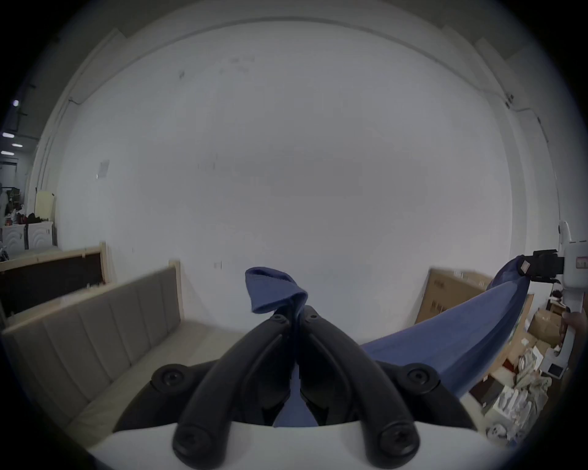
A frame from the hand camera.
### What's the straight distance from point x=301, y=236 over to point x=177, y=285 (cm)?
Best guess: 78.6 cm.

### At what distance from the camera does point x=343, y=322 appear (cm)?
Roughly 89.4 cm from the viewpoint.

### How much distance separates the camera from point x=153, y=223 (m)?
It's 0.874 m away.

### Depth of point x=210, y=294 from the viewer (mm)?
Maybe 898 mm.

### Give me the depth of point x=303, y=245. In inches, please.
The depth is 34.2 in.

